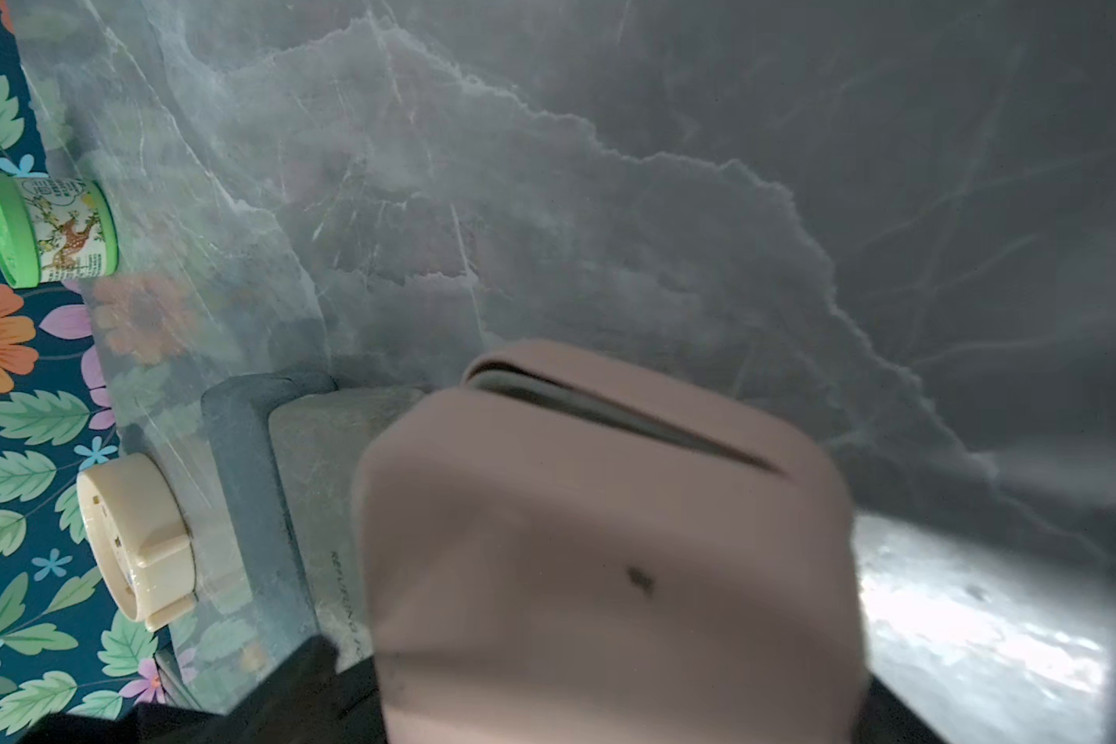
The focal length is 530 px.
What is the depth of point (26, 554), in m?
0.50
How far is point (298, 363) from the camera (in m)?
0.25
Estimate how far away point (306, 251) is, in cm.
22.5
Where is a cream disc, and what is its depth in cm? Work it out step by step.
Pixel: (134, 550)
Endpoints: (108, 462), (173, 620)
Size in the image = √((173 - 108)² + (620 - 462)²) = 171 px
True size ≈ 13.0 cm
Distance from the camera = focal length · true size / size in the image = 530 · 13.0 / 171 = 40.3 cm
